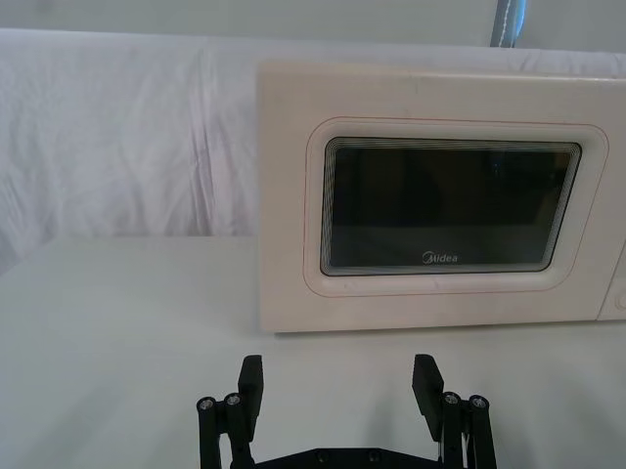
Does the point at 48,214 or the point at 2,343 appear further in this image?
the point at 48,214

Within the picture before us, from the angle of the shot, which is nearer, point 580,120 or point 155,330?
point 580,120

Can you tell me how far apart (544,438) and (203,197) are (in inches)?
22.83

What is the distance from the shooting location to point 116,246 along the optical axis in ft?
1.931

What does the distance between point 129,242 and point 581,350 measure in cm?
60.6

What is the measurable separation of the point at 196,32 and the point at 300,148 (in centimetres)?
66.9

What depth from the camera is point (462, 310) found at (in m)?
0.393

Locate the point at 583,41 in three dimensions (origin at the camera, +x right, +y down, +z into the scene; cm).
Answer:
(60.5, -43.9, 86.8)

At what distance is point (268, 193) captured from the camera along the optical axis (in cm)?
32.0

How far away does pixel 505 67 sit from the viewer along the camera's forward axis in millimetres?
646

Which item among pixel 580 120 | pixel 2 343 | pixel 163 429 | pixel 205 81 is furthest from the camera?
pixel 205 81

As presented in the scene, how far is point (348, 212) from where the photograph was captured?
34.2 cm

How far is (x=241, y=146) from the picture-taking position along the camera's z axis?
2.145 ft

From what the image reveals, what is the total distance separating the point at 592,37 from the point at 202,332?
103.0cm

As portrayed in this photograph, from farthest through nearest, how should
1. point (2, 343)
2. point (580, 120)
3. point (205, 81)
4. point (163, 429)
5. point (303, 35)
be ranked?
point (303, 35) > point (205, 81) > point (2, 343) > point (580, 120) > point (163, 429)

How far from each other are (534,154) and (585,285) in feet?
0.525

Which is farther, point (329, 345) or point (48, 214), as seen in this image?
point (48, 214)

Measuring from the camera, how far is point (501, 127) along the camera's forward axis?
32.1 cm

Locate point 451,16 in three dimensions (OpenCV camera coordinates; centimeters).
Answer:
(29.4, -47.6, 83.2)

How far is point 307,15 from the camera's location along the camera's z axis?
81.8cm

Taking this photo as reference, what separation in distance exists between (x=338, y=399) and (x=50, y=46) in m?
0.644

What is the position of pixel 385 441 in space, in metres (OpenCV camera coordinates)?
(0.053, 0.155, 0.290)

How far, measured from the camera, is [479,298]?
388 millimetres
